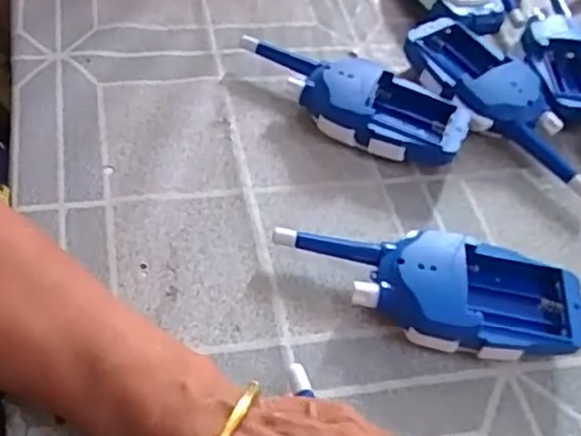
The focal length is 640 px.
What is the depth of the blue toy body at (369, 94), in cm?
45.3
